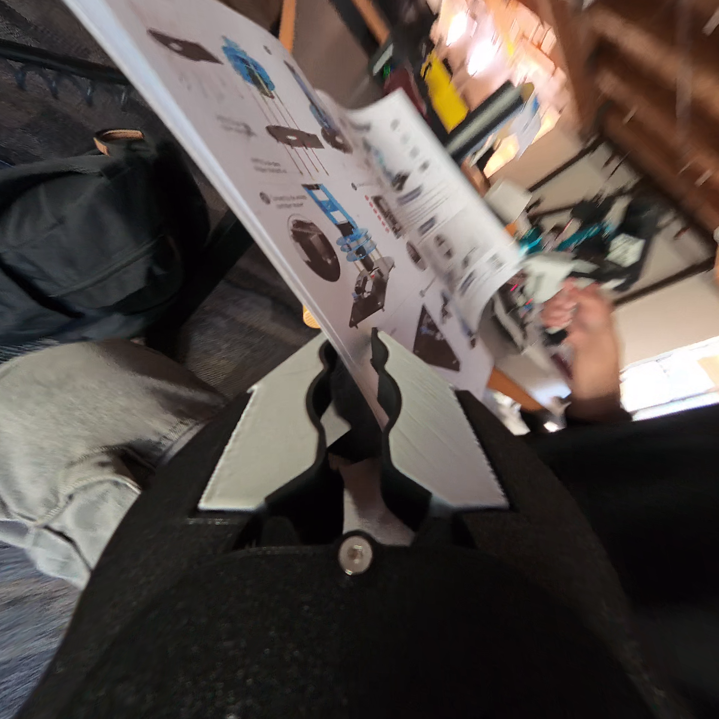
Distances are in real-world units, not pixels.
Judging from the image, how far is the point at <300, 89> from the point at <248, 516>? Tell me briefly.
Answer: Estimated: 11.0 inches.
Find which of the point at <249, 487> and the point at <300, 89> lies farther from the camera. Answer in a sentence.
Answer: The point at <300, 89> is more distant.
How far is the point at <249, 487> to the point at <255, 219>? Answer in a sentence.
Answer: They're about 4.1 inches apart.
